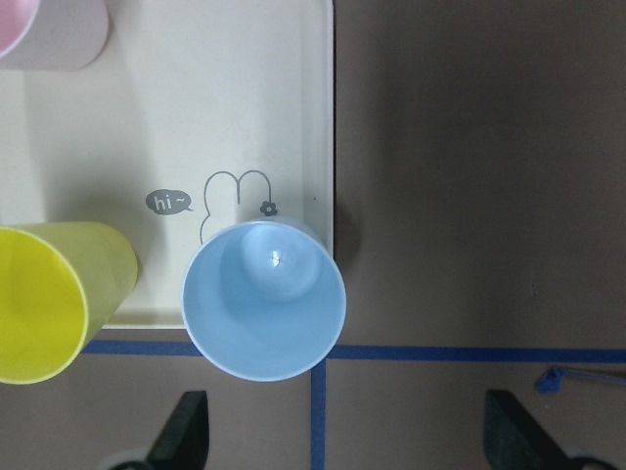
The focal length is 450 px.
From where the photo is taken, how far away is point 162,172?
11.09 inches

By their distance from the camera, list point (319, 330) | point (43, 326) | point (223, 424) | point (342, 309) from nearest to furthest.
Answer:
1. point (342, 309)
2. point (319, 330)
3. point (43, 326)
4. point (223, 424)

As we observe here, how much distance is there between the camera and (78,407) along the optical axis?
0.32 meters

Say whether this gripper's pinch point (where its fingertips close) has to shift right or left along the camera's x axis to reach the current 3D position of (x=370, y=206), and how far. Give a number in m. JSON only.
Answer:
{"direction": "right", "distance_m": 0.022}

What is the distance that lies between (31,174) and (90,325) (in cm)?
12.7

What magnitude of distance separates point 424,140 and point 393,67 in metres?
0.05

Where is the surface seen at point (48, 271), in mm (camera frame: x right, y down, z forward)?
(-155, 20, 264)

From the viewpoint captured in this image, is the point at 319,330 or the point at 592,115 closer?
the point at 319,330

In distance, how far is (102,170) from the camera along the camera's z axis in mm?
282

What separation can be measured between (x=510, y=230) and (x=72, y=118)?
0.915 feet

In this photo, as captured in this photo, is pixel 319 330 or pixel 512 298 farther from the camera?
pixel 512 298

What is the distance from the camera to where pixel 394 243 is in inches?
11.38

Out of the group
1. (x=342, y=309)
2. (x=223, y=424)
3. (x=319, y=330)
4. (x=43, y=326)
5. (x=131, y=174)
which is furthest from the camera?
(x=223, y=424)

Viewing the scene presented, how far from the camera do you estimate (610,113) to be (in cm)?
27.0

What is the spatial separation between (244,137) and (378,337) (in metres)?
0.15

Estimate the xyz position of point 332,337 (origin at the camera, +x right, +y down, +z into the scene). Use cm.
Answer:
(0.8, 4.7, 21.4)

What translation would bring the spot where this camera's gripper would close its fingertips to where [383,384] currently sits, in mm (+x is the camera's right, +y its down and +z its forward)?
(34, 43, 148)

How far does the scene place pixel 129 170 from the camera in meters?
0.28

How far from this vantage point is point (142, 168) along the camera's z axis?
11.08 inches

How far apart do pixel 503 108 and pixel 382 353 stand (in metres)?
0.17

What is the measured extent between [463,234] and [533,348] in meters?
0.09

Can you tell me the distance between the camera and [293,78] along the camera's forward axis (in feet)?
0.88

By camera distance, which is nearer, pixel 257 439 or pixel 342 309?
pixel 342 309

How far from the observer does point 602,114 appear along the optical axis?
0.887 ft

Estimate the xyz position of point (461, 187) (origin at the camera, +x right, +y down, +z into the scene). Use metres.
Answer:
(0.090, -0.031, 0.281)

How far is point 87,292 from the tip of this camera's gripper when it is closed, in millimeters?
134

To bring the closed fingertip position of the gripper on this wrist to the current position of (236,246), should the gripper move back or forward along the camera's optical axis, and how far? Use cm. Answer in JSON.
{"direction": "forward", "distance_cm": 11.0}
